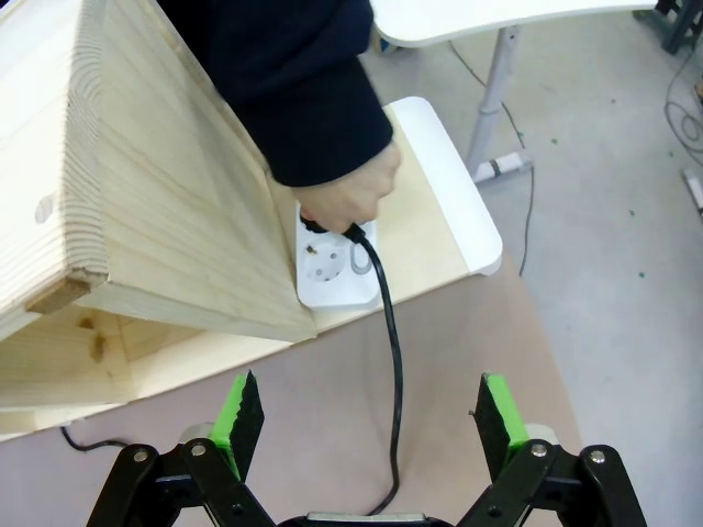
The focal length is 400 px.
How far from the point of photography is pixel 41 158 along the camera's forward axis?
8.7 cm

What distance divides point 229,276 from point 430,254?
8.55 inches

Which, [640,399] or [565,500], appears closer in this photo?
[565,500]

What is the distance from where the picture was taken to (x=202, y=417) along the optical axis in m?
0.41

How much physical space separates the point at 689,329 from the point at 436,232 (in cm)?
151.4

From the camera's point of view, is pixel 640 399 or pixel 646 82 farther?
pixel 646 82

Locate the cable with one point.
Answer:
(397, 368)

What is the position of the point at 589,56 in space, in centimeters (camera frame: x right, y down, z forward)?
(113.2, -103.5, 146.3)

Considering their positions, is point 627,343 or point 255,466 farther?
point 627,343

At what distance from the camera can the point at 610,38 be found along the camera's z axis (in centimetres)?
147.4

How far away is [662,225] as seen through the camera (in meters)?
1.26

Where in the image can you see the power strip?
(328, 261)

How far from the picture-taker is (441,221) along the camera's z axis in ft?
1.20

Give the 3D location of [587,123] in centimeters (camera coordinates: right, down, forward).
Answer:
(98.9, -63.0, 139.3)

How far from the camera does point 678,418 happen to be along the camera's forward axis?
1093 mm

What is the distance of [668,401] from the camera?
1.12 meters

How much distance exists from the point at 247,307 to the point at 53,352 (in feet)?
0.68

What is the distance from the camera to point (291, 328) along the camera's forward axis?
0.28m

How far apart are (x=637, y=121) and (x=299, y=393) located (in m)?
1.83
